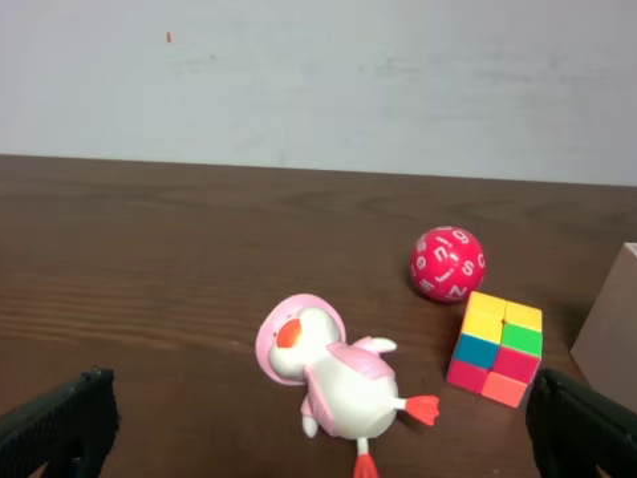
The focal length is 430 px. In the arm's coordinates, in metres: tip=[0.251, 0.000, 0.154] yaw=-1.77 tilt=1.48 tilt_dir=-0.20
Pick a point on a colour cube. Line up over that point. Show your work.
Colour cube: at (494, 364)
Spot straight below the gripper: below the picture
Gap right in the picture ≈ 0.121 m
Gap up in the picture ≈ 0.132 m
Picture right, in the arm's axes = (cos(yaw), sin(yaw)) = (cos(-1.77), sin(-1.77)) = (-0.198, -0.980)
Picture up, in the arm's axes = (-sin(yaw), cos(yaw)) = (0.980, -0.198)
Move = gap right * picture right + gap up * picture up = 0.121 * (-0.198, -0.980) + 0.132 * (0.980, -0.198) = (0.105, -0.145) m
Goal = tip + move = (0.251, 0.000) + (0.105, -0.145) = (0.356, -0.145) m
Distance to move = sqrt(0.105^2 + (-0.145)^2) = 0.179 m
Already lined up (within 0.02 m)? 0.179 >= 0.02, so no
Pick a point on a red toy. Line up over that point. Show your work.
Red toy: at (447, 260)
Spot straight below the gripper: below the picture
Gap right in the picture ≈ 0.110 m
Gap up in the picture ≈ 0.222 m
Picture right, in the arm's axes = (cos(yaw), sin(yaw)) = (cos(-1.77), sin(-1.77)) = (-0.198, -0.980)
Picture up, in the arm's axes = (-sin(yaw), cos(yaw)) = (0.980, -0.198)
Move = gap right * picture right + gap up * picture up = 0.110 * (-0.198, -0.980) + 0.222 * (0.980, -0.198) = (0.196, -0.152) m
Goal = tip + move = (0.251, 0.000) + (0.196, -0.152) = (0.447, -0.152) m
Distance to move = sqrt(0.196^2 + (-0.152)^2) = 0.248 m
Already lined up (within 0.02 m)? 0.248 >= 0.02, so no
